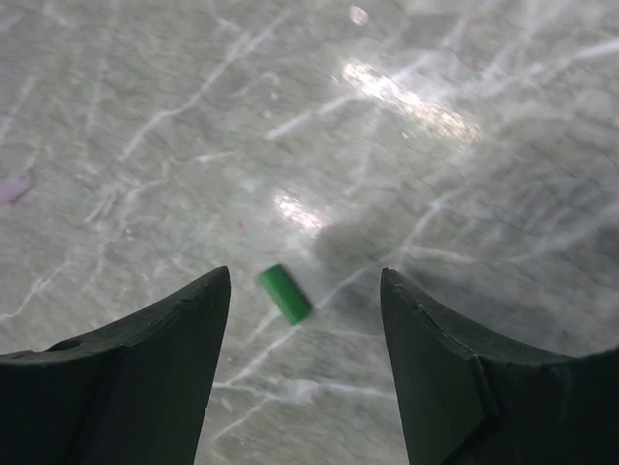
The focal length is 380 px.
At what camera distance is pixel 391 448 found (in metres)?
0.184

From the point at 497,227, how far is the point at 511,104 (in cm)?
4.7

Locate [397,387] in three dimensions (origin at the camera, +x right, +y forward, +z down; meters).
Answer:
(0.025, 0.116, 0.048)

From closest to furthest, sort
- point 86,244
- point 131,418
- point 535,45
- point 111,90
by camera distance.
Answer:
point 131,418
point 535,45
point 111,90
point 86,244

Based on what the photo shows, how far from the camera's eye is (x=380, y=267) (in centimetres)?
17.3

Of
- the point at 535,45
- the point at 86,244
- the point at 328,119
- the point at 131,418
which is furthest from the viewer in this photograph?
the point at 86,244

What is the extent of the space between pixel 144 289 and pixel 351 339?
0.448ft

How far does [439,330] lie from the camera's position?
85 millimetres

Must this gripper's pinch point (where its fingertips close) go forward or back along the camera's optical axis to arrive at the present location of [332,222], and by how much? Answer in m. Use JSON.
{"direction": "forward", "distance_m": 0.030}

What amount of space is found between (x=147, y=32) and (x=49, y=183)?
13.1cm

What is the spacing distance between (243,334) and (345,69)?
14.6 centimetres

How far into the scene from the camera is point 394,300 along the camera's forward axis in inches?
4.72

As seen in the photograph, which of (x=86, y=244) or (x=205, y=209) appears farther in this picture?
(x=86, y=244)

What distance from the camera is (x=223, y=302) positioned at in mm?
141

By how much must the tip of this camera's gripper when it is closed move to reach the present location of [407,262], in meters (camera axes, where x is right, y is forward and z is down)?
(0.045, 0.018, -0.005)

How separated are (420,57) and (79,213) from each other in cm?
23.1

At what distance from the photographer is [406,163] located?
161 millimetres

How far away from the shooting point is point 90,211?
0.812ft

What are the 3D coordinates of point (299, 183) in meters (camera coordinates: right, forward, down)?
(-0.008, 0.183, -0.022)

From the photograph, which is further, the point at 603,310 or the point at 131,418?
the point at 603,310

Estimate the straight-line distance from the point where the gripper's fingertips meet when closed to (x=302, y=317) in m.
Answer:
0.046

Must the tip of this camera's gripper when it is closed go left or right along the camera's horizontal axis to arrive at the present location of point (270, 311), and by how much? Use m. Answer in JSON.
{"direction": "left", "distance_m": 0.019}

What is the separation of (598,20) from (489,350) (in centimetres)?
12.6

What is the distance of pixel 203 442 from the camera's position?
0.237 meters

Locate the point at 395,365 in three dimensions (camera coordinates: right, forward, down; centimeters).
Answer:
(2.5, 12.0, 4.3)

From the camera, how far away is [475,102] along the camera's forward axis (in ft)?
0.482
